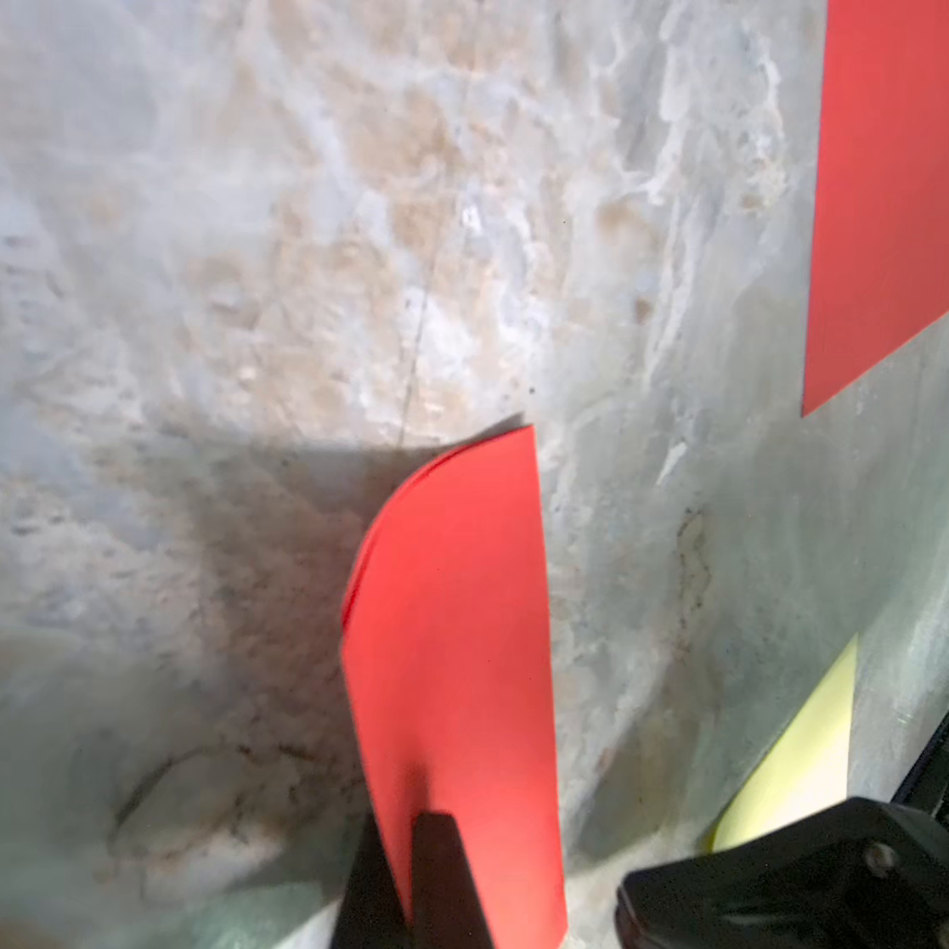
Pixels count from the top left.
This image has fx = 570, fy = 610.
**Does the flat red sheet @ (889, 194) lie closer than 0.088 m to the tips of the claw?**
No

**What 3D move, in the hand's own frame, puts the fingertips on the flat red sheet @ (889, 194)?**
0.135 m right / 0.092 m up / 0.119 m forward

